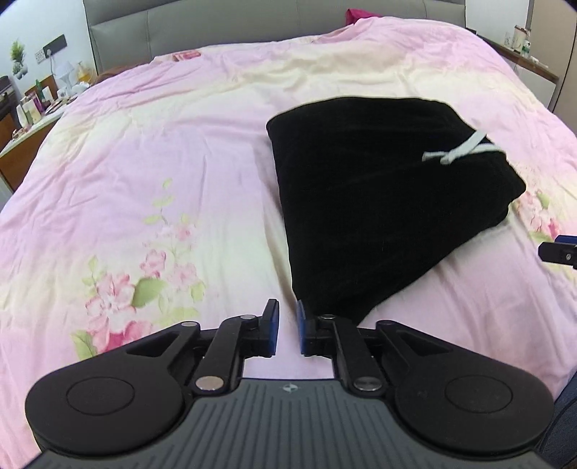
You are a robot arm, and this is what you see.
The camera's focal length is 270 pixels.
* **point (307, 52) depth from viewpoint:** 52.3 centimetres
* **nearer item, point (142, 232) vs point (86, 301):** Point (86, 301)
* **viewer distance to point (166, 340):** 8.2 centimetres
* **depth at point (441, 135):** 29.6 centimetres
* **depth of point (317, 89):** 48.8 centimetres
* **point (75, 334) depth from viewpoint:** 21.3 centimetres
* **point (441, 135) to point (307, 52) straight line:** 41.5 centimetres
